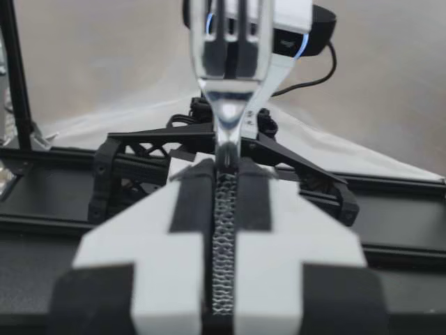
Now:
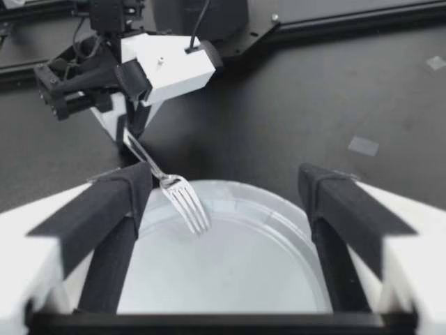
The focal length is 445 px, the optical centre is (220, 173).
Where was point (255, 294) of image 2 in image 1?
out of view
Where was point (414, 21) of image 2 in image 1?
[413, 265]
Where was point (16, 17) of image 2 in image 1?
[38, 159]
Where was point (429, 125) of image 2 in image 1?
out of view
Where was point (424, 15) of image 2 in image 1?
[422, 262]
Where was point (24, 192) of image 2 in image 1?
out of view
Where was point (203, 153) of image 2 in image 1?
out of view
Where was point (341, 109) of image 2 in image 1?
out of view
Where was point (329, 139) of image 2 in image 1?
out of view
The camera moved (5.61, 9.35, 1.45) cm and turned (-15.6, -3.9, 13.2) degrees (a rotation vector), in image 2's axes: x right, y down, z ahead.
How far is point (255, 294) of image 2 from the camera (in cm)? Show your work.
In image 1: out of view, so can't triangulate
Depth ≈ 32.1 cm
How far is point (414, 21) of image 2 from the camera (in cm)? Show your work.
In image 1: (413, 265)
Lens distortion: small
Corrected for the turn = (413, 265) rotated by (15.6, 3.9, -13.2) degrees = (451, 93)
Disparity in y = 93 − 21 = 72 px
Pixels from centre = 93 − 173 = -80 px
Depth = (focal length × move down − pixels from centre × move ahead) ÷ disparity = (445 × 9.35 − (-80) × 1.45) ÷ 72 = (4160.75 − (-116)) ÷ 72 = 4276.75 ÷ 72 = 59.4 cm
